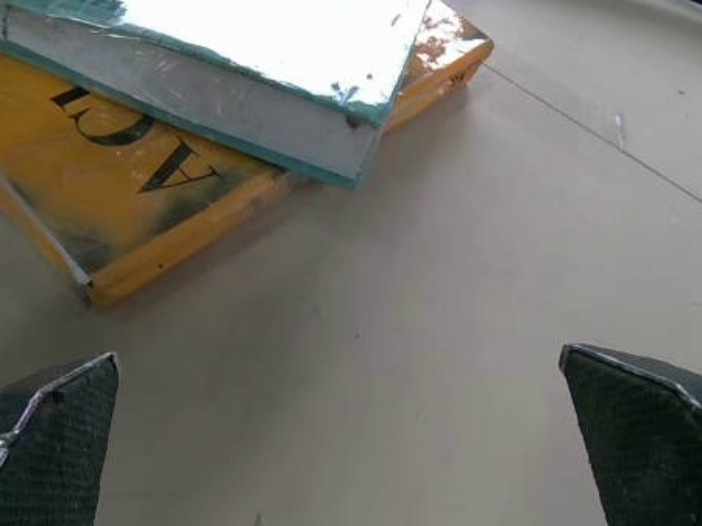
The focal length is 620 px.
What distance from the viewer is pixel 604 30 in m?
0.386

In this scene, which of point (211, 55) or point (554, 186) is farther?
point (554, 186)

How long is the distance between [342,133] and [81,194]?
0.083 meters

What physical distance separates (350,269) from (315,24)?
85 millimetres

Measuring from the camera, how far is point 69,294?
0.587 feet

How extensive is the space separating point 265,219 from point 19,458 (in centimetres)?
16.1

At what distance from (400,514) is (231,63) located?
14.0cm

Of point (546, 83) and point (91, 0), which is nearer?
point (91, 0)

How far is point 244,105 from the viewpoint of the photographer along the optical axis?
0.197 metres

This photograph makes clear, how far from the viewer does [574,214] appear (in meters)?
0.275

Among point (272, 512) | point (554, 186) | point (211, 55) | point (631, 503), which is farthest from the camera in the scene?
point (554, 186)

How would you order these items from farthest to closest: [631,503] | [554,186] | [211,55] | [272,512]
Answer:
[554,186] → [211,55] → [272,512] → [631,503]

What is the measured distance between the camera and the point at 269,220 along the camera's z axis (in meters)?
0.219

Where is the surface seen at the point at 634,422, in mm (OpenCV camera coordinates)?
(37, 21, 83)

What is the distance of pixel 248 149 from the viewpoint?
206 millimetres

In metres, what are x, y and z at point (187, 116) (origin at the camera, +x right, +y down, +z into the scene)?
(-0.054, -0.049, 0.203)

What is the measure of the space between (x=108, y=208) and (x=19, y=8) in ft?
0.235

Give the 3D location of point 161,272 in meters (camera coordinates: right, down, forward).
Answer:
(-0.060, 0.003, 0.190)

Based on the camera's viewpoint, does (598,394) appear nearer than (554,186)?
Yes

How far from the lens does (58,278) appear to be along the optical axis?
182mm

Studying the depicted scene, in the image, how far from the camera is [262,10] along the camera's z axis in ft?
0.703

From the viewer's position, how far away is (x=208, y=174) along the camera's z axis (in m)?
0.203

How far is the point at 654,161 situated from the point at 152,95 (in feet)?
0.791
